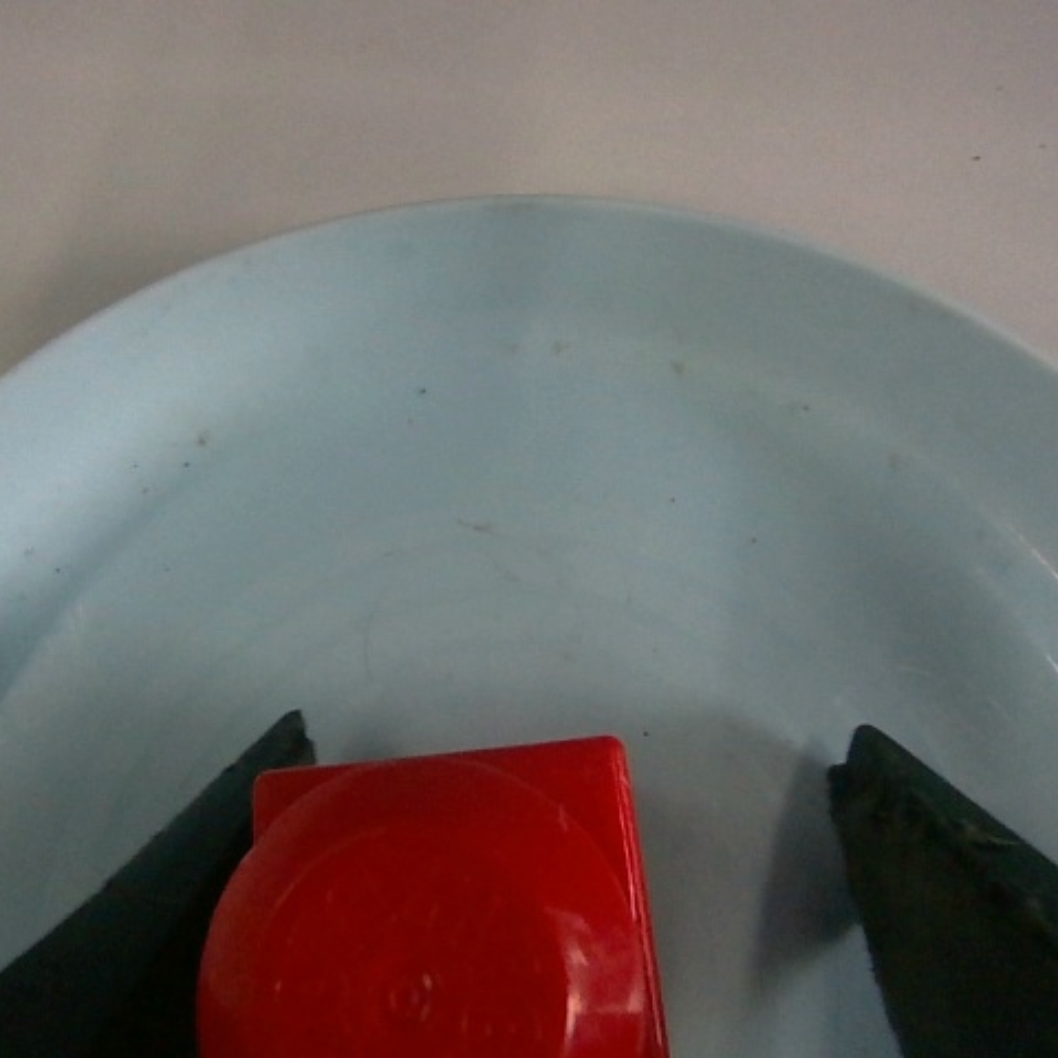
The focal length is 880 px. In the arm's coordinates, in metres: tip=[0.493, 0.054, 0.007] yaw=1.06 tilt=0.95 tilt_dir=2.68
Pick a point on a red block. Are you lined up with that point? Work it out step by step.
Red block: at (433, 915)
Going straight down, the gripper lands at: (573, 752)
Error right in the image ≈ -0.011 m
Error up in the image ≈ -0.019 m
Image right, in the arm's axes = (cos(yaw), sin(yaw)) = (cos(1.06), sin(1.06)) = (0.489, 0.872)
Image up, in the arm's axes = (-sin(yaw), cos(yaw)) = (-0.872, 0.489)
Move = error right × image right + error up × image up = -0.011 × (0.489, 0.872) + (-0.019) × (-0.872, 0.489) = (0.011, -0.019) m
New position = tip + move = (0.493, 0.054) + (0.011, -0.019) = (0.504, 0.035) m
Distance to move = √(0.011² + (-0.019)²) = 0.022 m
Lined up (within 0.02 m)? 0.022 ≥ 0.02, so no
